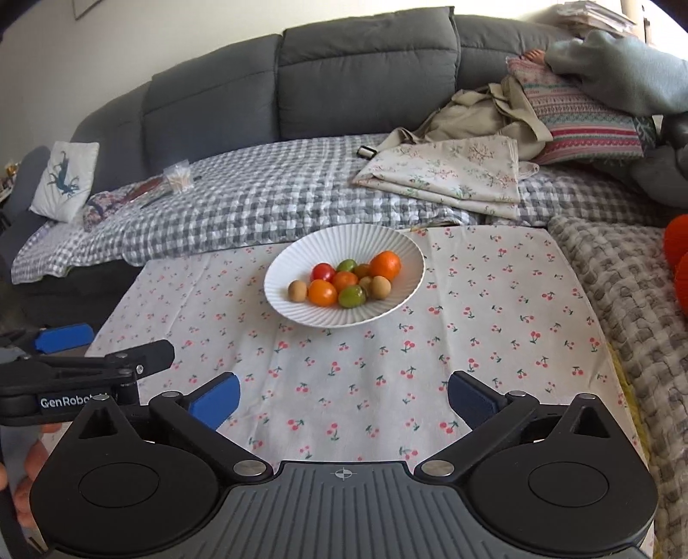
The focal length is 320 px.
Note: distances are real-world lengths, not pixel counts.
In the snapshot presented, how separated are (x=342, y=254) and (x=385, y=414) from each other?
26.2 cm

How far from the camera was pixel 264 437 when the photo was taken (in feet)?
0.996

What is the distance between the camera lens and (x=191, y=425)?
0.229 ft

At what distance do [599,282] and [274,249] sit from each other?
1.716 feet

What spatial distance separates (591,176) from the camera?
49.9 centimetres

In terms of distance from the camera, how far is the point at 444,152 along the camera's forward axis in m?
0.621

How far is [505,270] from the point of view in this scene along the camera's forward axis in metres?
0.417

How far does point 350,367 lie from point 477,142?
0.541 m

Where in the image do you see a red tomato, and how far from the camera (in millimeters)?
[323,271], 433 millimeters

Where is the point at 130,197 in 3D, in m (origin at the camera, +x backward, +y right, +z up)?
(-0.914, -0.763, 0.354)

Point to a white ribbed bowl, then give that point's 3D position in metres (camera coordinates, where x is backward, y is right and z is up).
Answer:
(283, 310), at (-0.387, -0.075, -0.016)

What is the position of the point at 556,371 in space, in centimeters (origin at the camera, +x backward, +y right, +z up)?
(-29.0, 23.1, -8.1)

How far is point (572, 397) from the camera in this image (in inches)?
10.28

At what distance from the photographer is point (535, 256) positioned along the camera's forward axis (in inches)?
16.26

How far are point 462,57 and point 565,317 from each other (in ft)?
2.883

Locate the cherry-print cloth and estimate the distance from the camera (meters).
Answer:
(473, 336), 0.357 meters

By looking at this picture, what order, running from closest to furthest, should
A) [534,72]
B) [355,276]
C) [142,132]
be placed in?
1. [355,276]
2. [534,72]
3. [142,132]

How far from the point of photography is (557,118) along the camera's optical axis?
49.4 cm

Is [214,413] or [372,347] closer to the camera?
[214,413]

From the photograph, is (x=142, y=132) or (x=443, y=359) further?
(x=142, y=132)
